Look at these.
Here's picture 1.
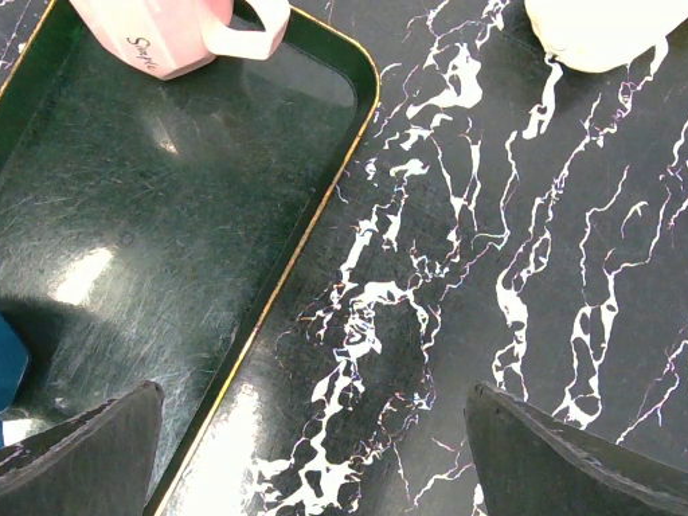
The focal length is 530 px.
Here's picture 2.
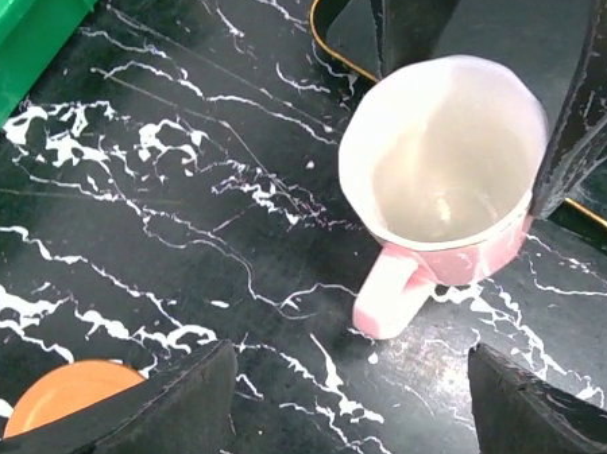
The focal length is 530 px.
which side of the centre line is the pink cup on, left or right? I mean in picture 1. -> left
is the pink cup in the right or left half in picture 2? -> right
